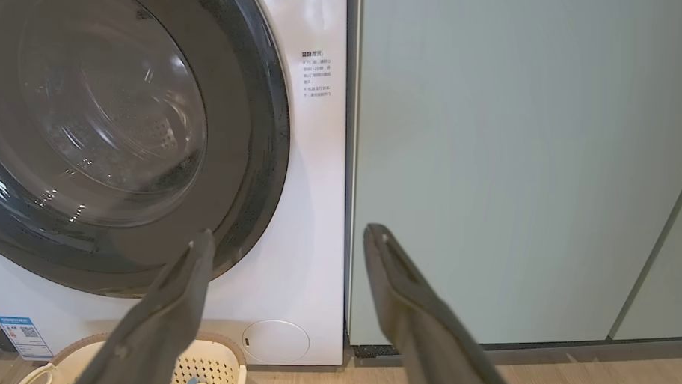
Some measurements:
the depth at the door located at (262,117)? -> Its depth is about 37.6 centimeters.
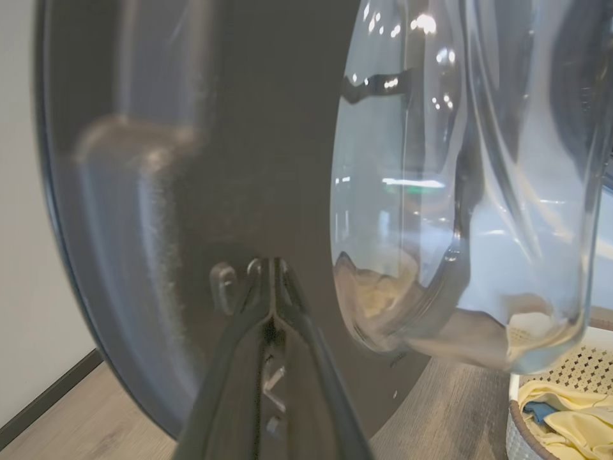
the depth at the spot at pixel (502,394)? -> Its depth is about 53.9 centimeters.
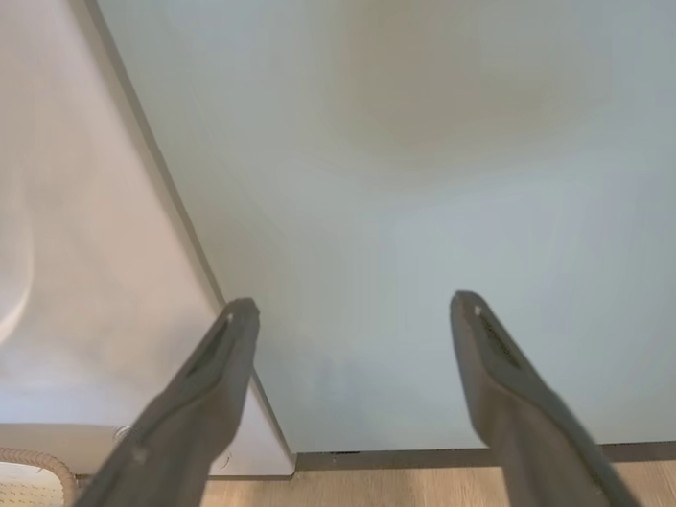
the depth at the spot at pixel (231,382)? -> Its depth is about 8.6 centimeters.
